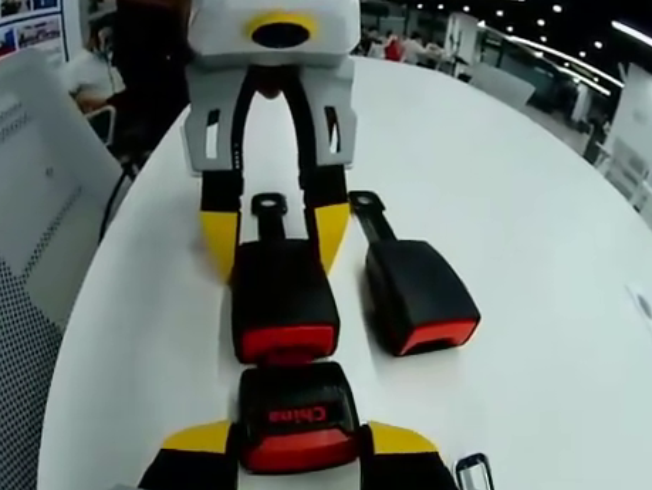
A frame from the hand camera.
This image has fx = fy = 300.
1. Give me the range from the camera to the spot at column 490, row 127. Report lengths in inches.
24.4 inches
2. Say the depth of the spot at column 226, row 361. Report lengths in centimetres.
14.4 centimetres
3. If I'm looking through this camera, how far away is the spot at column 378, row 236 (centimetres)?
22.1 centimetres
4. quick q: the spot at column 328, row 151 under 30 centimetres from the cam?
yes
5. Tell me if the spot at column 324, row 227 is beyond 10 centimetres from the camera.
yes
